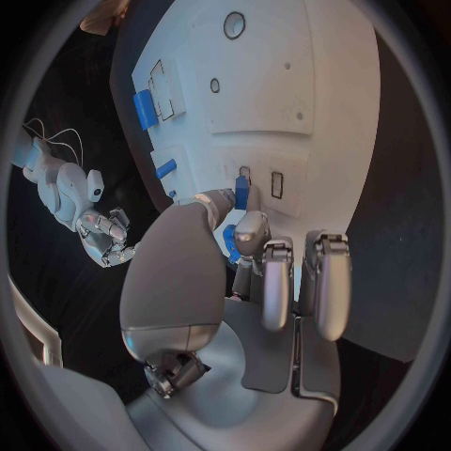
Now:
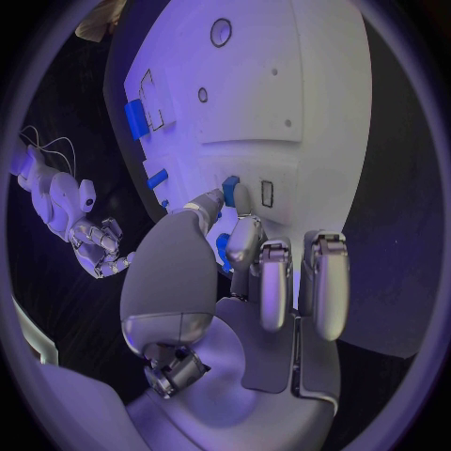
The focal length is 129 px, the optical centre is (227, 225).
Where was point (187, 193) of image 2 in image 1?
[195, 183]
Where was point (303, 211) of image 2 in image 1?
[311, 204]
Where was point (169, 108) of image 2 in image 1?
[179, 98]
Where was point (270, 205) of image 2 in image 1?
[279, 196]
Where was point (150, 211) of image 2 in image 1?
[156, 202]
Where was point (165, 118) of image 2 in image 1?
[175, 108]
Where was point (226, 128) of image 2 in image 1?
[238, 119]
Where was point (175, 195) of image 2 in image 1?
[183, 186]
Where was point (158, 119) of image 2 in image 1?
[168, 109]
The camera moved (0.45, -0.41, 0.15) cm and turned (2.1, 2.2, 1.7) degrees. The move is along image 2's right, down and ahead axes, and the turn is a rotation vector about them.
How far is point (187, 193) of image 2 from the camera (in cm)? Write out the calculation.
Match in image 1: (195, 183)
Lens distortion: too large to triangulate
Estimated depth: about 23.8 cm
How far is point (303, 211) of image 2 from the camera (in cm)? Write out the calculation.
Match in image 1: (311, 204)
Lens distortion: too large to triangulate
Estimated depth: about 11.4 cm
